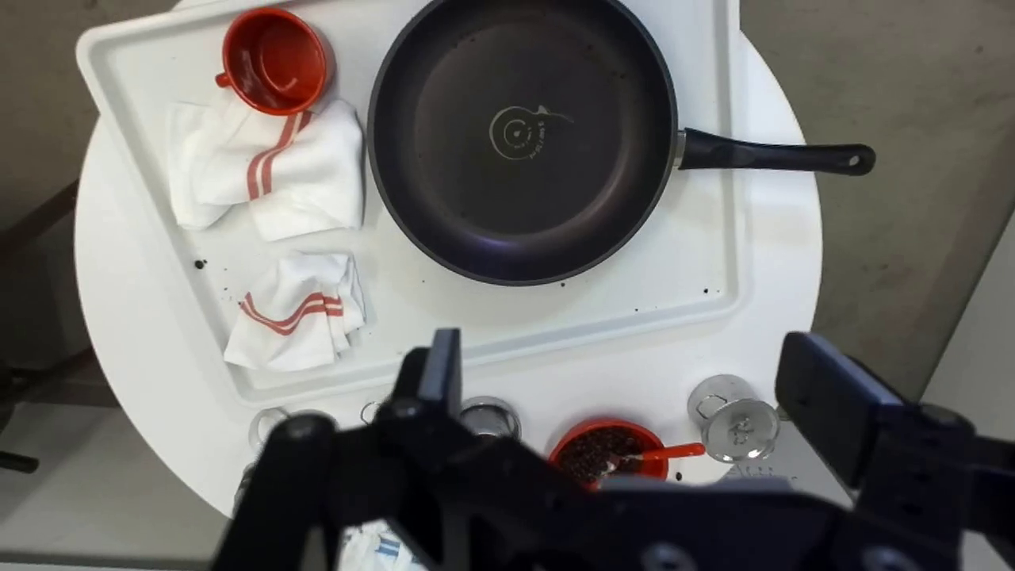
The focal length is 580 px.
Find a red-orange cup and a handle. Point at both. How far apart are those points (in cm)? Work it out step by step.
Red-orange cup: at (276, 52), depth ~ 57.9 cm
Handle: at (714, 151), depth ~ 59.8 cm
Gap across the image ~ 45.2 cm
Depth gap = 59.8 - 57.9 = 1.9 cm
Total distance = sqrt(gap across the image**2 + depth gap**2) = sqrt(45.2**2 + 1.9**2) = 45.2 cm
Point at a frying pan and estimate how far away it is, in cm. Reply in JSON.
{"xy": [526, 139], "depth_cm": 63.5}
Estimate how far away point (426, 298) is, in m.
0.715
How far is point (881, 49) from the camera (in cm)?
136.6
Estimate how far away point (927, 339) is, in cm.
171.5
